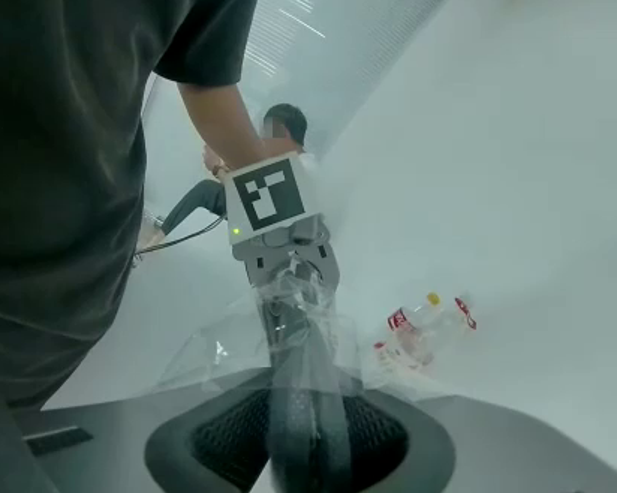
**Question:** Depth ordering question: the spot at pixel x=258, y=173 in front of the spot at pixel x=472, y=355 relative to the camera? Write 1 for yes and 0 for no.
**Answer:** 1

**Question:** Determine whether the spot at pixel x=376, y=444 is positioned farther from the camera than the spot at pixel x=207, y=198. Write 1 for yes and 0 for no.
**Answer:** 0

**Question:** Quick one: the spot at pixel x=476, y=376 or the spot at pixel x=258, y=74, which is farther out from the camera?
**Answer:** The spot at pixel x=258, y=74 is more distant.

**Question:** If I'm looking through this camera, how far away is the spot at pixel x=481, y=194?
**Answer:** 492 millimetres, roughly.

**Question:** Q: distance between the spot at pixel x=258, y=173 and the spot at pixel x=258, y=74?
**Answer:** Roughly 1267 millimetres in a straight line.

